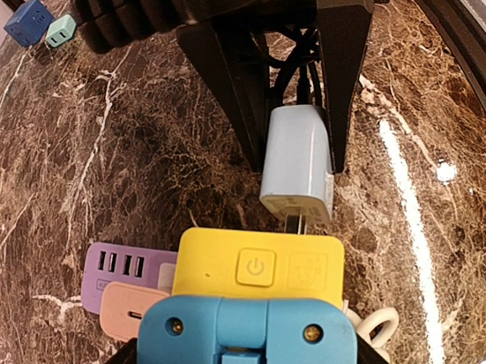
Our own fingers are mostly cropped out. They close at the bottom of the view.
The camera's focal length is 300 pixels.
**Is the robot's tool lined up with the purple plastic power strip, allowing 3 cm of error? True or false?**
false

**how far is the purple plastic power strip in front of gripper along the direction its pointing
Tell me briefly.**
The purple plastic power strip: 7.9 cm.

